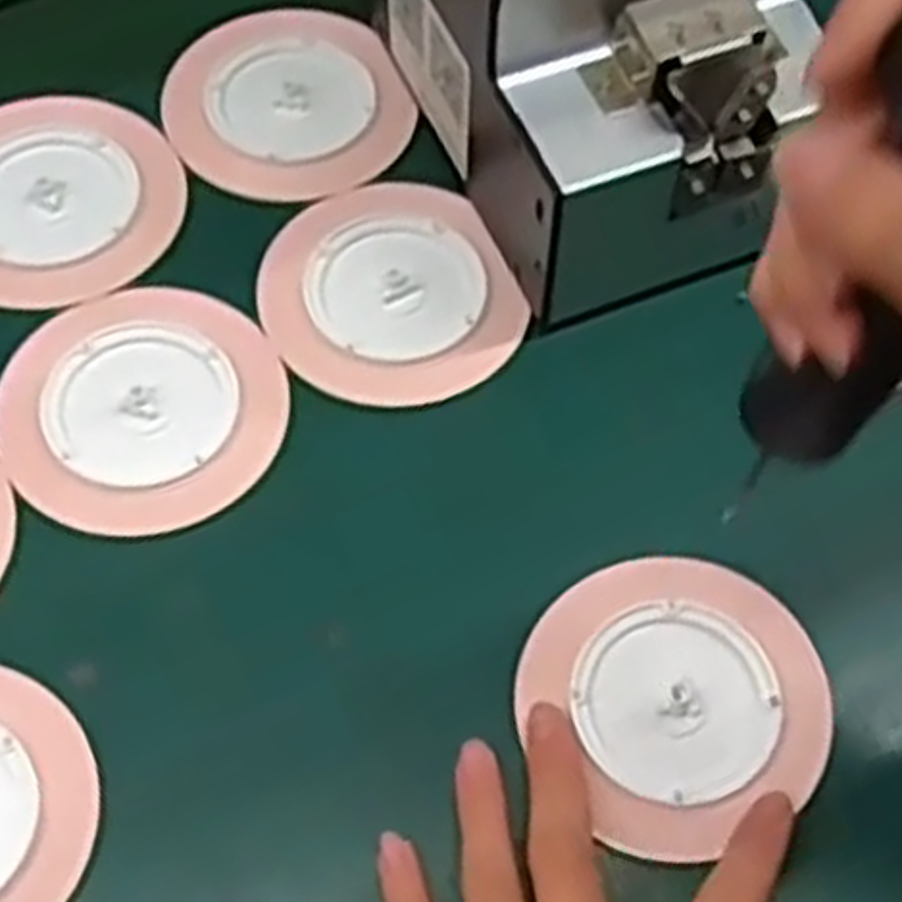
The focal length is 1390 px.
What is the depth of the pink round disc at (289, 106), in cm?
56.4
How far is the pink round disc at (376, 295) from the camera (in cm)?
52.4
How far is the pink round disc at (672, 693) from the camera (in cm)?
45.6
